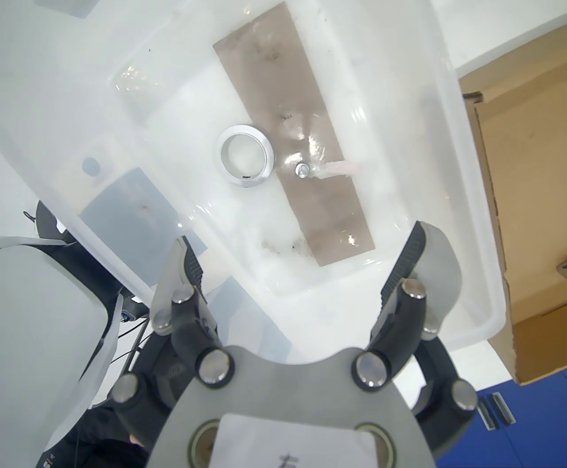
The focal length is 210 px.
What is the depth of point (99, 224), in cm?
12.1
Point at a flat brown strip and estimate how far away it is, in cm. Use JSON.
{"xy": [291, 87], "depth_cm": 16.2}
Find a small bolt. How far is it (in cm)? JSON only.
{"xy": [303, 169], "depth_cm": 18.7}
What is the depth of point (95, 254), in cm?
11.5
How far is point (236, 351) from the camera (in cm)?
6.3
